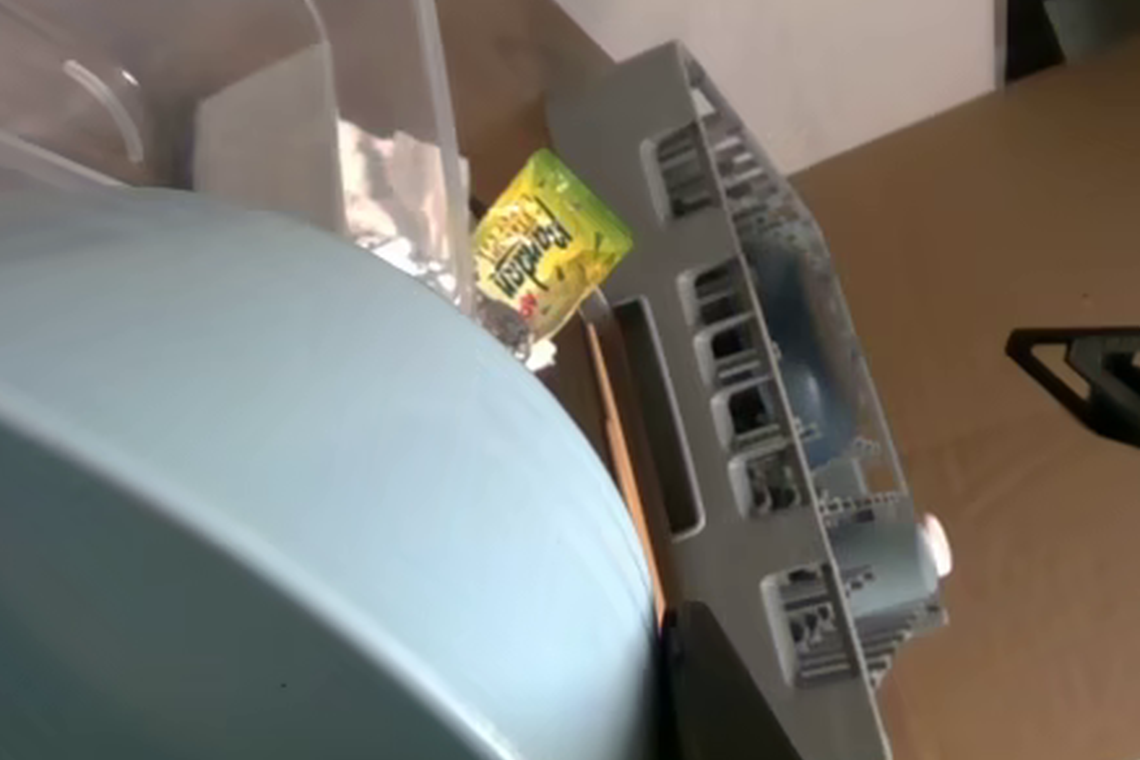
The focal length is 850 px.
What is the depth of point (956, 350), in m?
1.078
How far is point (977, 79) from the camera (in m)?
1.052
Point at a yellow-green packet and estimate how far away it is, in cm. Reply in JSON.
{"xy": [553, 240], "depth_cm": 35.3}
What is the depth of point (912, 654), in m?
1.052
